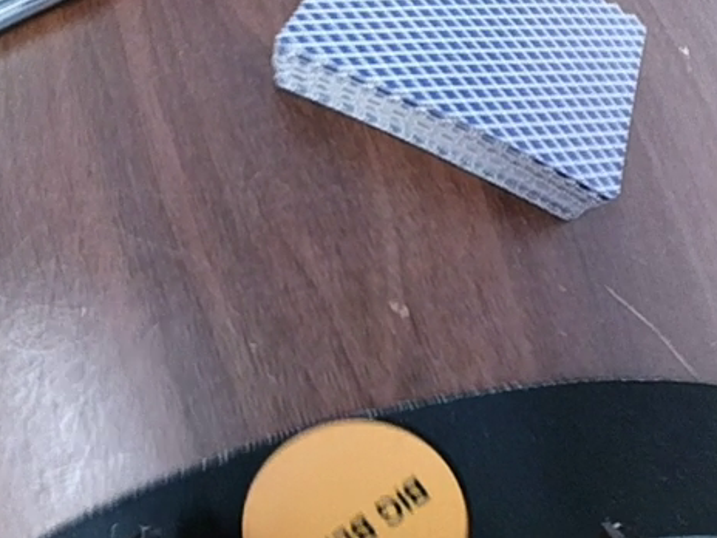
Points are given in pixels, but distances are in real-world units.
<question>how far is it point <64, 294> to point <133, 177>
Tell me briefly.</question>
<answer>Best guess: 0.033 meters.</answer>
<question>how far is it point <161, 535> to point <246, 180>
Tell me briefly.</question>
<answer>Best guess: 0.084 meters.</answer>
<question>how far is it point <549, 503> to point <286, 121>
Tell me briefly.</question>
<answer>Best guess: 0.112 meters.</answer>
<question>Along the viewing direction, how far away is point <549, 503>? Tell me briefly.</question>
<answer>Approximately 0.111 meters.</answer>
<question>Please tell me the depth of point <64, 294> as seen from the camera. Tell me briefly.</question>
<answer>0.110 meters.</answer>
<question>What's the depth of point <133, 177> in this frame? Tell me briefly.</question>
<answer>Around 0.118 meters.</answer>
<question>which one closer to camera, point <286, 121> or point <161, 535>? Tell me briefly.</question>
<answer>Point <161, 535>, by the look of it.</answer>
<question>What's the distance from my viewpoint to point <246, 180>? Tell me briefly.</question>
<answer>Approximately 0.121 meters.</answer>
